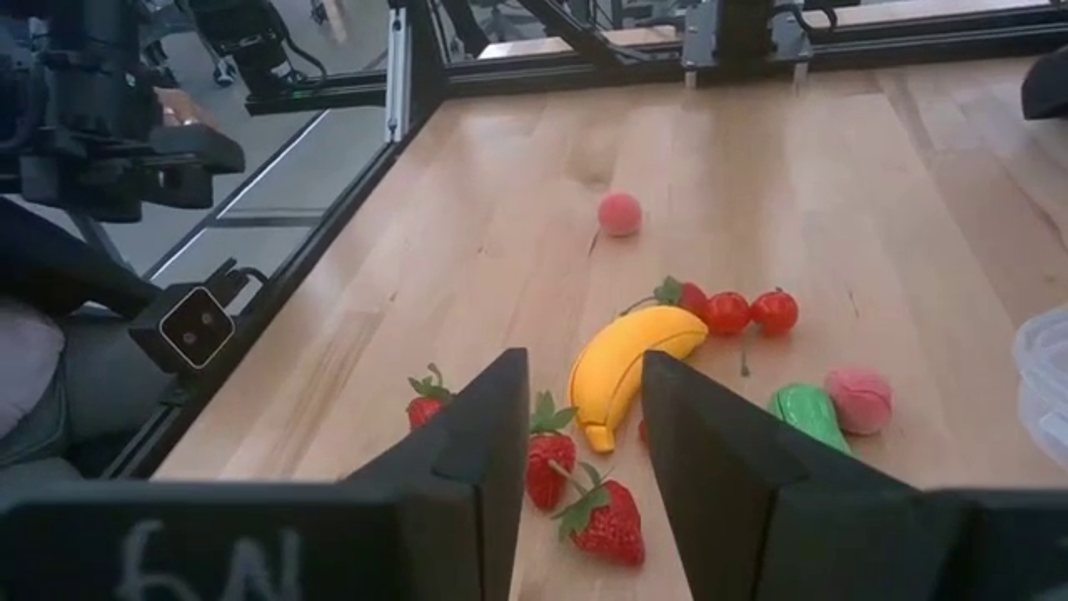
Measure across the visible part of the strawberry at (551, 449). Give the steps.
True size ≈ 4.8 cm
Edges: (547, 510), (555, 408)
Size in pixels = √((555 - 547)² + (510 - 408)²) = 102 px
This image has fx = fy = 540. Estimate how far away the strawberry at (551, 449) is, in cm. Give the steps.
Distance = focal length × true size / size in pixels = 540 × 4.8 / 102 = 25.4 cm
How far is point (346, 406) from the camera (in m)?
0.337
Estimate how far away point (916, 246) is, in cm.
35.2
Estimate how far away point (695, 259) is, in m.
0.381
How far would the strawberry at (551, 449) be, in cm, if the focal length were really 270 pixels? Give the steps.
Distance = focal length × true size / size in pixels = 270 × 4.8 / 102 = 12.7 cm
